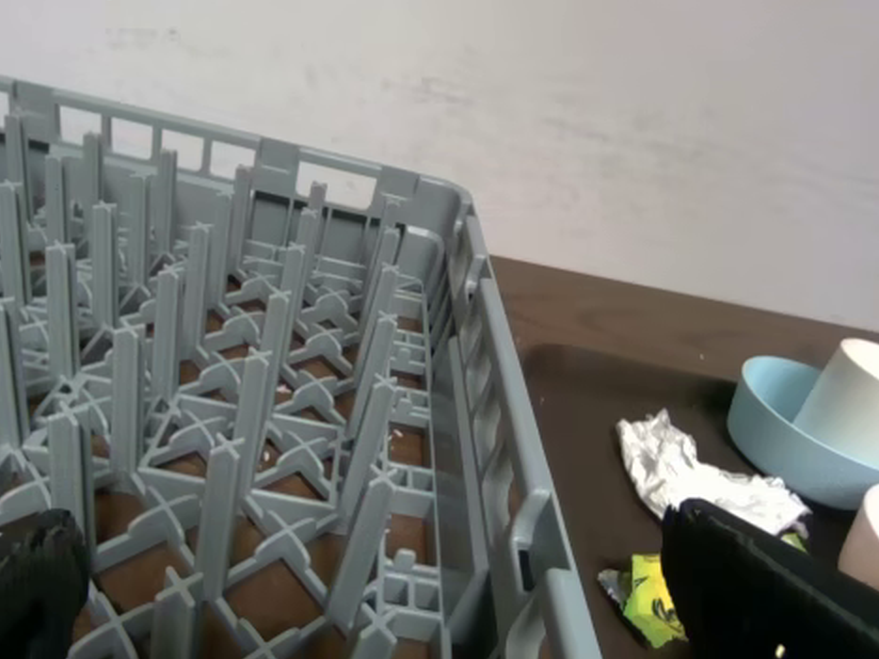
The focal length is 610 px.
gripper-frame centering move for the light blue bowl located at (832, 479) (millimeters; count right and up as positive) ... (+288, -178)
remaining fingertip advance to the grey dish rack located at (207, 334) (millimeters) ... 283
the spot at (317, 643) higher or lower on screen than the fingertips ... lower
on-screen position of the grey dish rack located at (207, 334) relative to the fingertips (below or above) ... above
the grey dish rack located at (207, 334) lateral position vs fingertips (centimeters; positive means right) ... -10.2
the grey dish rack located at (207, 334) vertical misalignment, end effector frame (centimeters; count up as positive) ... -10.9
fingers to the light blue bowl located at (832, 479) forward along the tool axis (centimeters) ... 22.2
